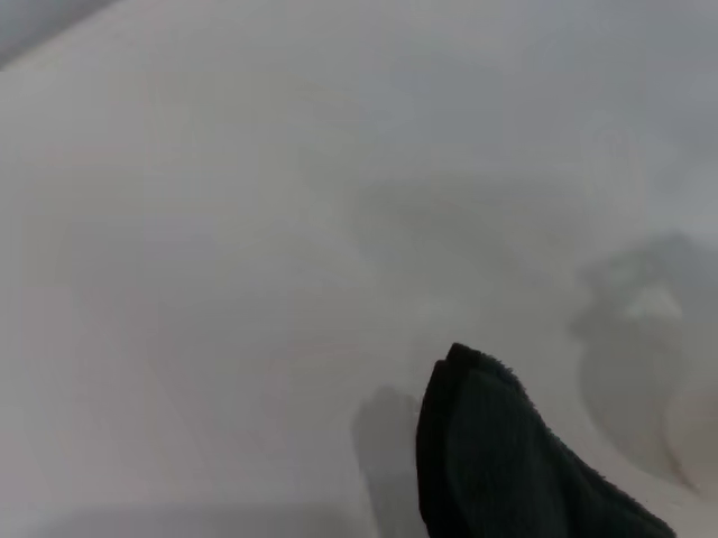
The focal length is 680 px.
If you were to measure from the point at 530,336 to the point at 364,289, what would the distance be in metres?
0.07

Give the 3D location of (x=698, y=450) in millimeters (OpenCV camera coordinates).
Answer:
(127, 65, 253)

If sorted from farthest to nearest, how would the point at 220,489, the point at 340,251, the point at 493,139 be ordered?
the point at 493,139 → the point at 340,251 → the point at 220,489

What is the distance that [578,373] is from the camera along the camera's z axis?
26.7 cm

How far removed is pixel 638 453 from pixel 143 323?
0.620 ft

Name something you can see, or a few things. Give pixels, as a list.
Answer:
- rag (506,470)

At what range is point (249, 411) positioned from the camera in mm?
243

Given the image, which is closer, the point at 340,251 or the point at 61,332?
the point at 61,332

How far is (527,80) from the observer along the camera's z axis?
36.9cm

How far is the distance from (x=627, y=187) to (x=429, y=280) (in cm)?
11.7

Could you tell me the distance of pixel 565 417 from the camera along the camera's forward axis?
25.6 cm

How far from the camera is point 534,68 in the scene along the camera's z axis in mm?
375

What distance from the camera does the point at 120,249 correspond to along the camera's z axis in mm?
277

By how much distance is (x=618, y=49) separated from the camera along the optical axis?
39.4 cm

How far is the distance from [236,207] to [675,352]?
19.1 cm

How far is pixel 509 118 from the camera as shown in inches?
13.77

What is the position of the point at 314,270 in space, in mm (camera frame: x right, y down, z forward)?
(-15, -1, 282)

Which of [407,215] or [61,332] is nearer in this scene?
[61,332]
